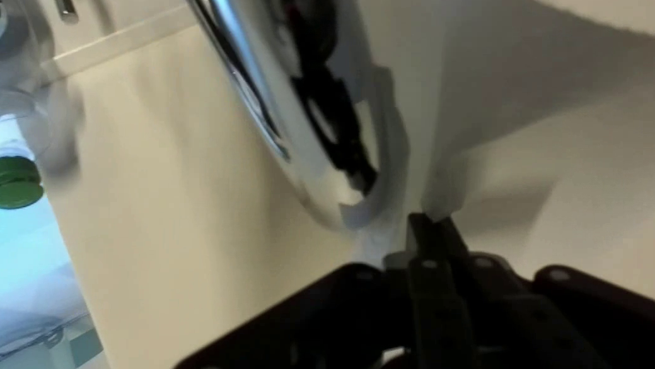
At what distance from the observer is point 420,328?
91mm

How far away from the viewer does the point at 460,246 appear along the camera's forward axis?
0.138 meters

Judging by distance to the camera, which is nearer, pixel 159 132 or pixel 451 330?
pixel 451 330

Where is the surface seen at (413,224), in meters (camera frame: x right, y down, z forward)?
(0.030, 0.014, 0.157)

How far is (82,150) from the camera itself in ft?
1.227

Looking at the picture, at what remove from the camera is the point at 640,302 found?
0.106 metres

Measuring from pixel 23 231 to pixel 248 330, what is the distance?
58.0 centimetres

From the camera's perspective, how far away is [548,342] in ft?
0.283

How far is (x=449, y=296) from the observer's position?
104 mm

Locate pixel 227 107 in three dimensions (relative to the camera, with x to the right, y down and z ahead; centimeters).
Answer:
(-8.4, -6.5, 39.5)

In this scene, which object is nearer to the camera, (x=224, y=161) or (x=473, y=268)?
(x=473, y=268)

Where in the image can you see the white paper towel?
(442, 197)

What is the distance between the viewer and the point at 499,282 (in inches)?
4.57

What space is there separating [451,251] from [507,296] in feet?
0.112

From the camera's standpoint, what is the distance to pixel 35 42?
1.180ft

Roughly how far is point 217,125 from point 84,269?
0.485ft

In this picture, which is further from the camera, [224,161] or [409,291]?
[224,161]

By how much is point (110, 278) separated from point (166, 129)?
0.410 ft
